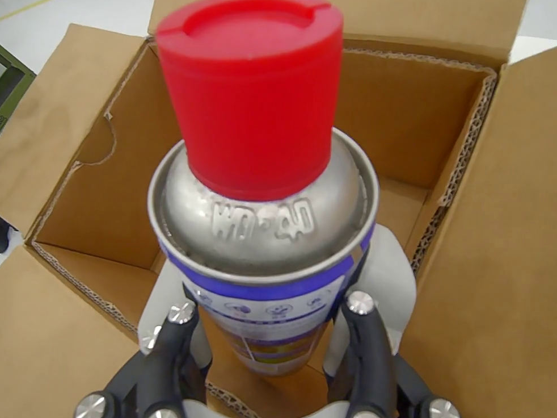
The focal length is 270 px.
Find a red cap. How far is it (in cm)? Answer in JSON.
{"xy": [251, 66], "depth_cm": 4.0}
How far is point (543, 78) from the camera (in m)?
0.116
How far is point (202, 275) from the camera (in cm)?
6.5
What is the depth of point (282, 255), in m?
0.062
